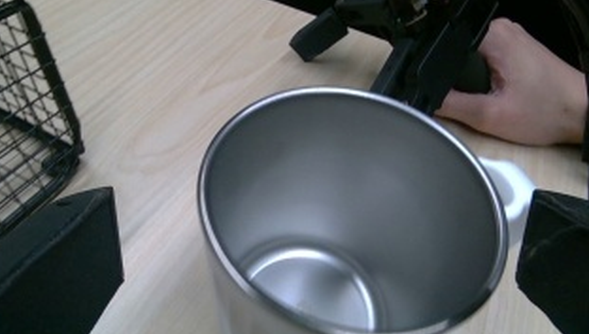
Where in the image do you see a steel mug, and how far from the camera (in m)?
[352, 248], 0.186 metres

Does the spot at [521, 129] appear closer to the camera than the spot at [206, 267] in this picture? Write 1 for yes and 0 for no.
0

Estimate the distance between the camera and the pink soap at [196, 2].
can't see any pink soap

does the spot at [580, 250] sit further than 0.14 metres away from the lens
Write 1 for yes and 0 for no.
0

